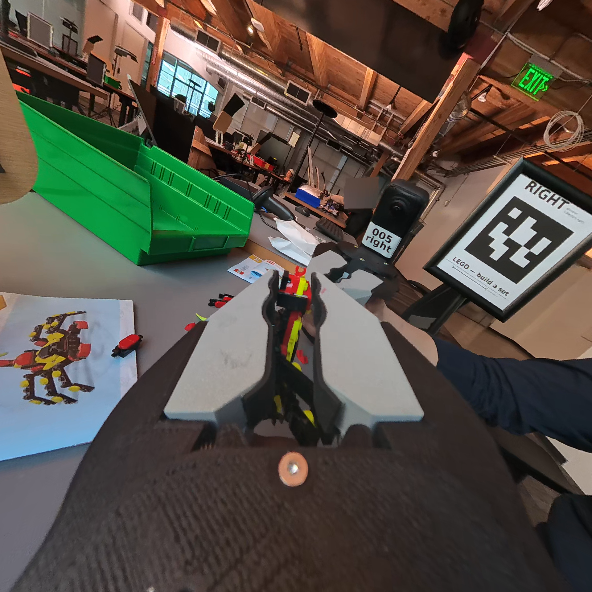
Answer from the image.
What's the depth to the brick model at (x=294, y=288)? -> 13.4 centimetres
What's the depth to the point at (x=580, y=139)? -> 293.8 centimetres
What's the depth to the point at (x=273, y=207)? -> 76.5 centimetres
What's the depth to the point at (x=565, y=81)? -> 278.6 centimetres
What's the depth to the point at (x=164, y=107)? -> 72.5 centimetres
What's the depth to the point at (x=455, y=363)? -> 36.9 centimetres
